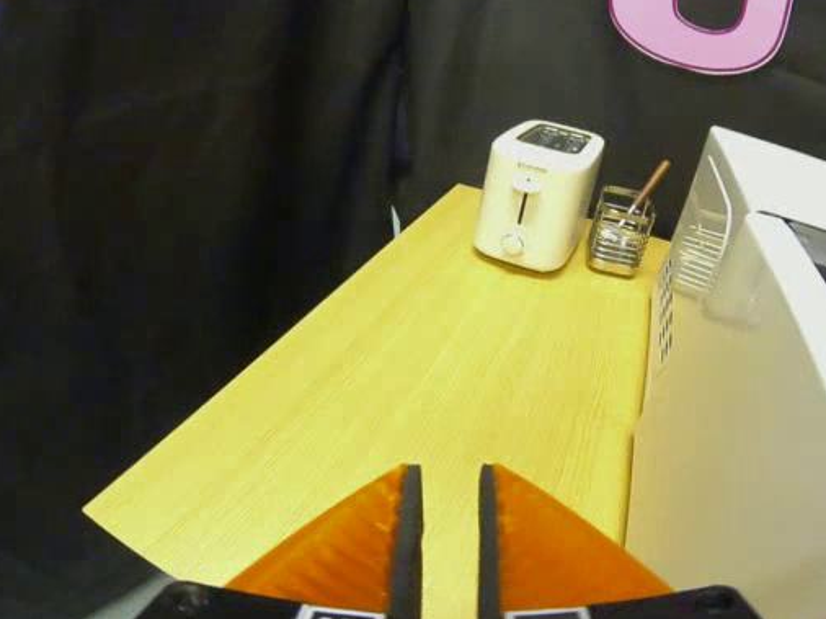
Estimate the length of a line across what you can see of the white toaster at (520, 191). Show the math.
True span: about 13.2 cm
Opposite edges: (483, 181), (587, 209)
Span in pixels = sqrt((587 - 483)^2 + (209 - 181)^2) = 108 px
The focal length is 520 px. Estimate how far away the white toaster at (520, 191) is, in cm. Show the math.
Distance = focal length * true span / span in pixels = 520 * 13.2 / 108 = 63.6 cm
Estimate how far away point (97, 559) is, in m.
0.48
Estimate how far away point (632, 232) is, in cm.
67.0
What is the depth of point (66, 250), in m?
0.39
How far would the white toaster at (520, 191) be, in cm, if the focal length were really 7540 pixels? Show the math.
Distance = focal length * true span / span in pixels = 7540 * 13.2 / 108 = 921.6 cm
